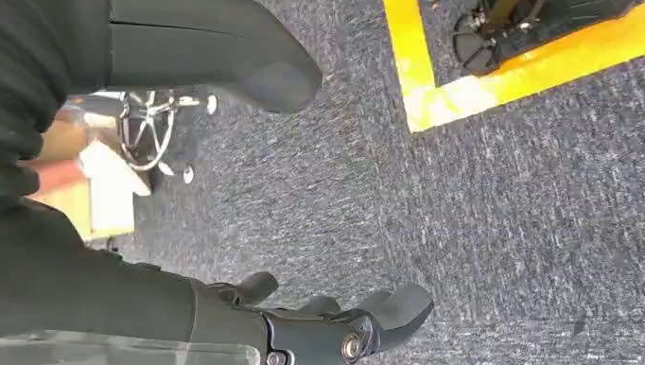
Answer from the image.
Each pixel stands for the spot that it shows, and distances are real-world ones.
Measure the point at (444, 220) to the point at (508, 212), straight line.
roughly 10 centimeters
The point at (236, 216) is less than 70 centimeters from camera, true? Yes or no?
no
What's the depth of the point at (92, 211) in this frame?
roughly 132 centimeters
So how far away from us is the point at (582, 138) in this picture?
roughly 55 centimeters
